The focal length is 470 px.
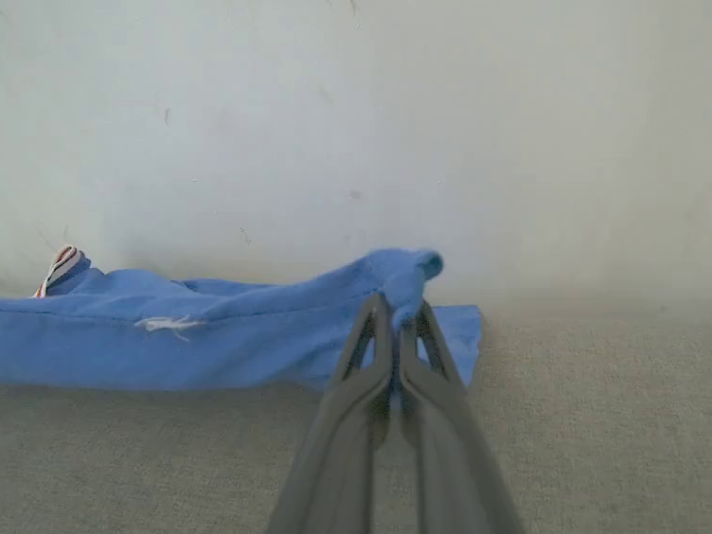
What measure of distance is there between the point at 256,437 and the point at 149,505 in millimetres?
61

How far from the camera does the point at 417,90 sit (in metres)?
0.328

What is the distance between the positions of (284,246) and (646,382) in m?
0.333

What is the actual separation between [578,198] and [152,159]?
37.4 centimetres

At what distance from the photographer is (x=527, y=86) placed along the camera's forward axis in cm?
30.4

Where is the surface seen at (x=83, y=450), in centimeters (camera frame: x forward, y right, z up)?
(29.4, -16.2, -11.0)

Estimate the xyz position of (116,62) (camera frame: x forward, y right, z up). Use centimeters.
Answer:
(38.0, -19.1, 16.4)

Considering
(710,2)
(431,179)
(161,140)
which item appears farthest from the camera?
(161,140)

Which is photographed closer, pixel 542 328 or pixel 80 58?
pixel 542 328

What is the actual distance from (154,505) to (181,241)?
0.306m

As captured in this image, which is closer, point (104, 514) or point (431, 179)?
point (104, 514)

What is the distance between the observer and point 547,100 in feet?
1.005

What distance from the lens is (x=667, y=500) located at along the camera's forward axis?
21.2 centimetres

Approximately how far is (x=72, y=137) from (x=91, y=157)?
0.023 metres

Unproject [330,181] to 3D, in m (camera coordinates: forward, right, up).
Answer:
(0.404, -0.021, 0.074)

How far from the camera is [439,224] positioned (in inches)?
15.89

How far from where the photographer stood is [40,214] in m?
0.543

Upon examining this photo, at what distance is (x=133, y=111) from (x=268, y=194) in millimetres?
132

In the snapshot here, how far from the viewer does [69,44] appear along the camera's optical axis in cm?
38.1

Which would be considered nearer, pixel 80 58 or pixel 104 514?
pixel 104 514

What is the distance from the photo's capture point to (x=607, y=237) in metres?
0.365

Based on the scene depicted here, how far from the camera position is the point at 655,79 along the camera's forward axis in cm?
27.7

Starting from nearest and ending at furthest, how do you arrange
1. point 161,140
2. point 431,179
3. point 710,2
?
point 710,2 < point 431,179 < point 161,140
